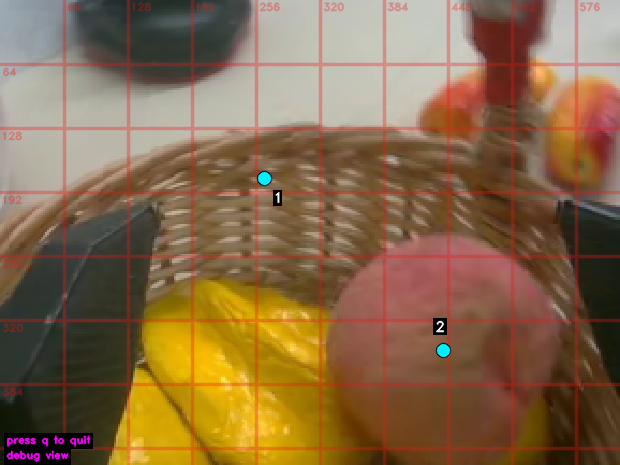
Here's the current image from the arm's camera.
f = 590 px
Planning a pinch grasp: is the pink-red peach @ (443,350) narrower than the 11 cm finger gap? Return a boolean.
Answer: true
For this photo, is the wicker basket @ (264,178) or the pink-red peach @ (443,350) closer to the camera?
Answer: The pink-red peach is closest.
